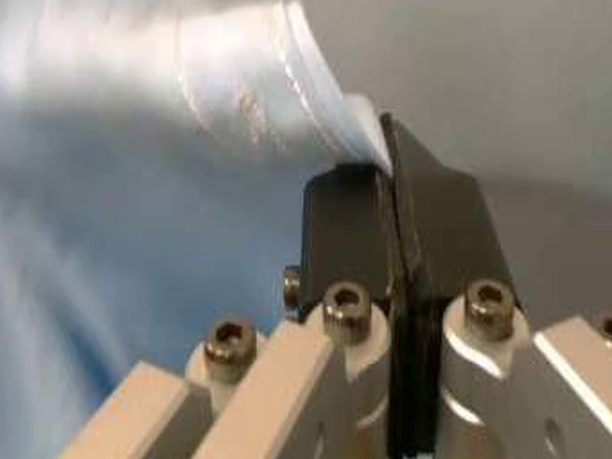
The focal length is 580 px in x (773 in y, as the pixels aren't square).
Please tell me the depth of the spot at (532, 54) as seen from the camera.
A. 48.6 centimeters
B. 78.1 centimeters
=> A. 48.6 centimeters
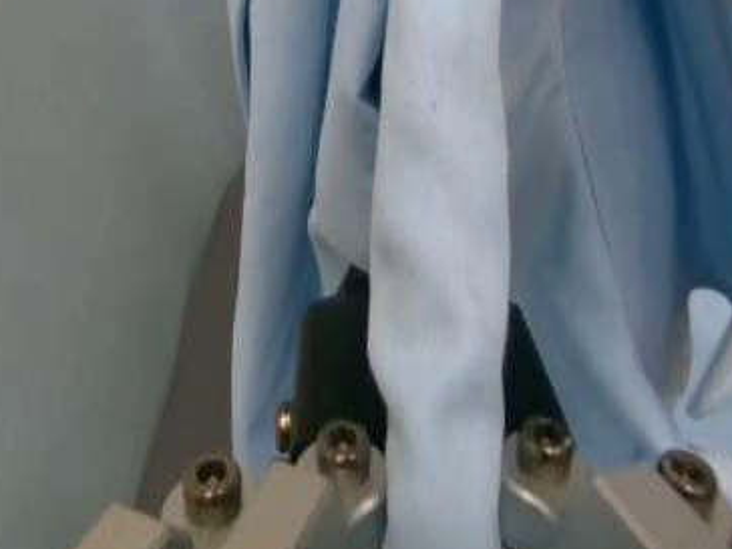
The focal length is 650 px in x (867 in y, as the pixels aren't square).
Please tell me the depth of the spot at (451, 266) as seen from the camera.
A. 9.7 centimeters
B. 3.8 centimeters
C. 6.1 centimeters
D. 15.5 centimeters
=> A. 9.7 centimeters
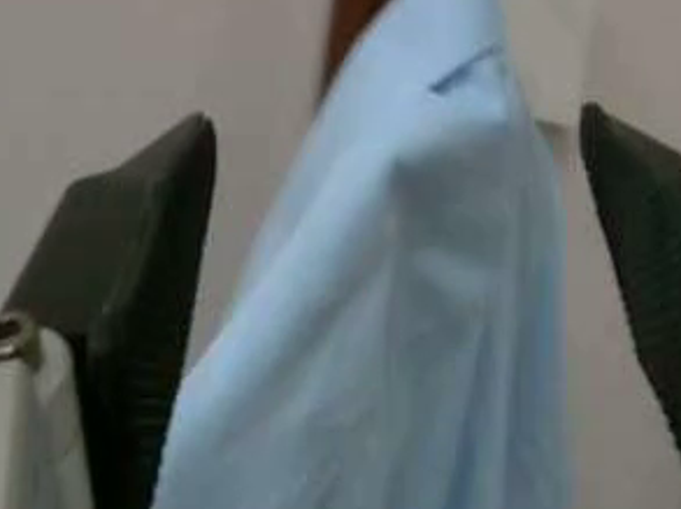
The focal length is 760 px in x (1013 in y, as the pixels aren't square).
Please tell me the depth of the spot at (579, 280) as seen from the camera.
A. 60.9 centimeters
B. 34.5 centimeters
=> A. 60.9 centimeters
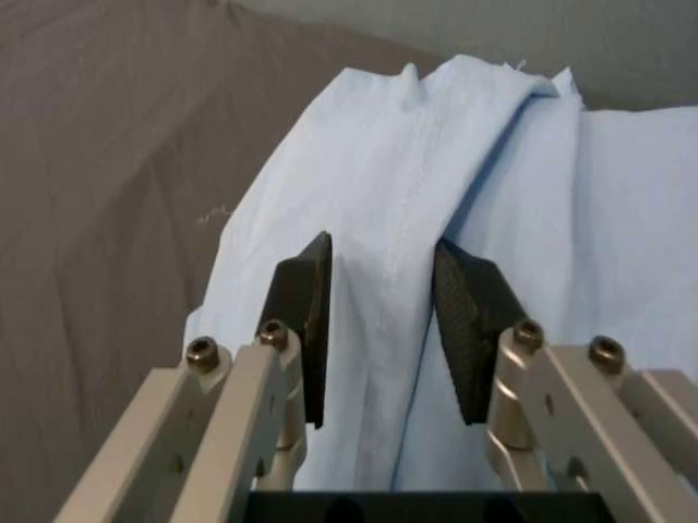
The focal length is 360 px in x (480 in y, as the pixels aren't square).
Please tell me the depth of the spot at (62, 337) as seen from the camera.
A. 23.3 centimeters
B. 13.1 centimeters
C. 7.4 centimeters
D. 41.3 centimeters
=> A. 23.3 centimeters
